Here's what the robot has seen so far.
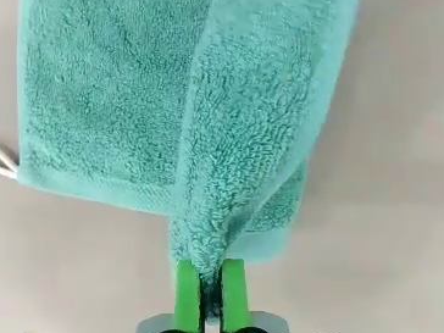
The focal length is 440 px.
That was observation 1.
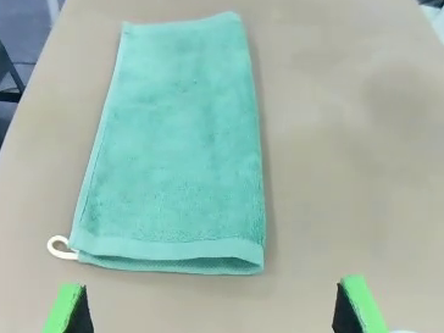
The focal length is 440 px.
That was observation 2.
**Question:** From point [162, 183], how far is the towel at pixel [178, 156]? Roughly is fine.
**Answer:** Roughly 4 centimeters

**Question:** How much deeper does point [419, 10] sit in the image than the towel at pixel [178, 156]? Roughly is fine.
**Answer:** Roughly 25 centimeters

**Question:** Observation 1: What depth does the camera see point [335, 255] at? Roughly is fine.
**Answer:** Roughly 27 centimeters

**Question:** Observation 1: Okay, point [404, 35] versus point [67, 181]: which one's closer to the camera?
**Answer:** Point [404, 35]

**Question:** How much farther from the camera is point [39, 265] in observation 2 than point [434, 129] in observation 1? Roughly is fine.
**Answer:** 13 centimeters

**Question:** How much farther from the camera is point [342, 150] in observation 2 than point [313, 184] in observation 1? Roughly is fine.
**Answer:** 22 centimeters

